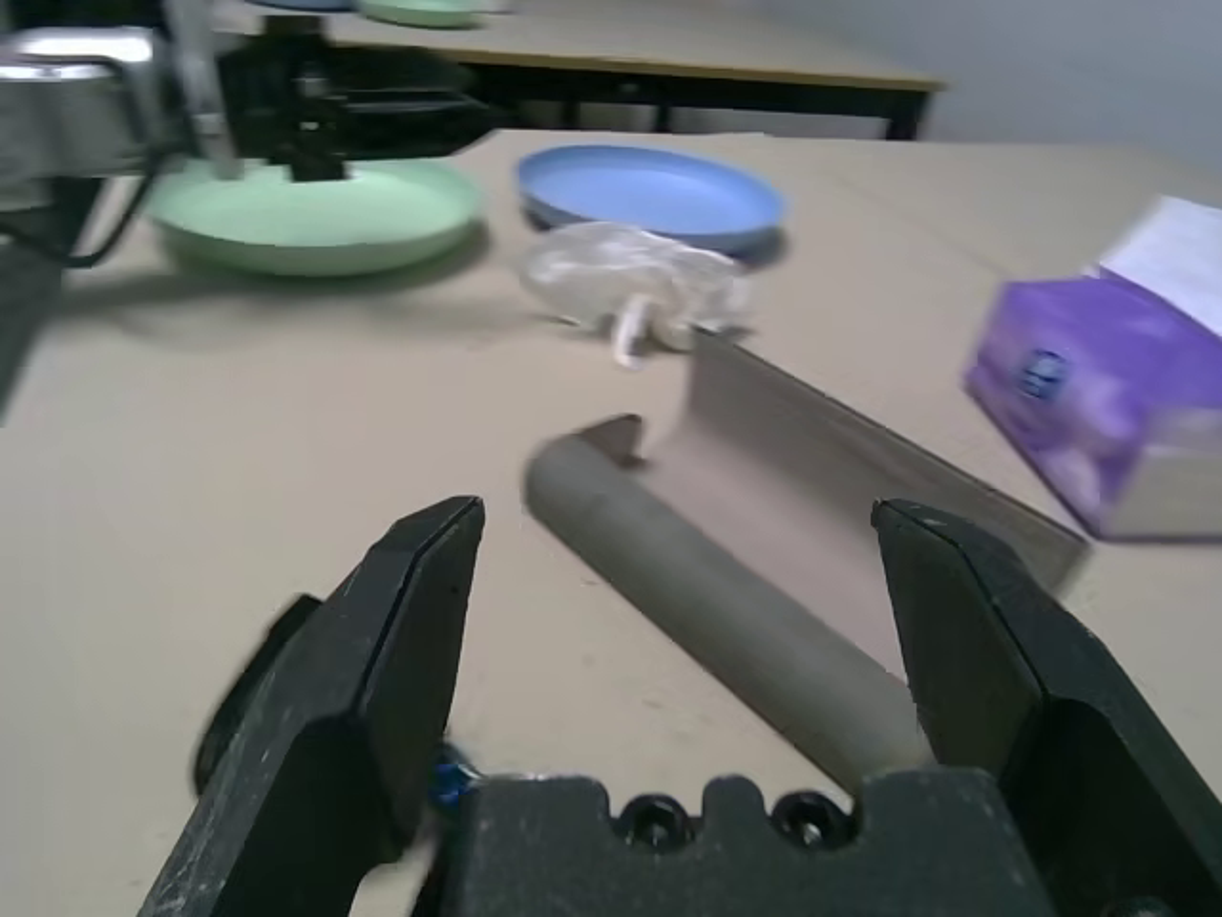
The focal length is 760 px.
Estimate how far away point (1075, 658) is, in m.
0.08
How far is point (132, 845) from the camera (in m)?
0.16
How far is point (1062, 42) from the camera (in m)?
1.47
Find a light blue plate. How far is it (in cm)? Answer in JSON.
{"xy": [697, 201], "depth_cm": 55.9}
